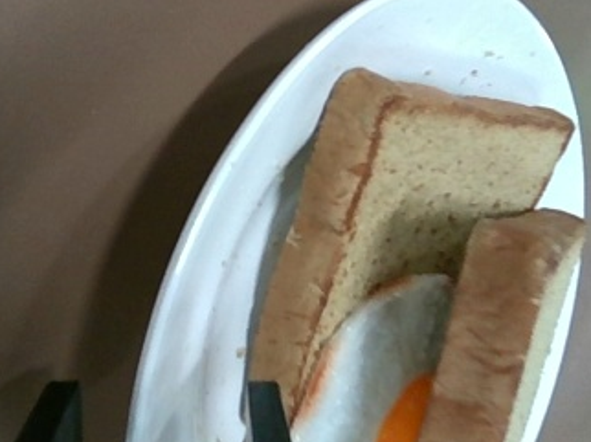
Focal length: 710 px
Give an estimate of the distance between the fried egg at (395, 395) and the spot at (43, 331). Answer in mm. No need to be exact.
I get 101 millimetres.
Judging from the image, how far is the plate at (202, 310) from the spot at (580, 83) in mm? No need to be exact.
About 270 millimetres apart.
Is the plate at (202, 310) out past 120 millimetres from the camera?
yep
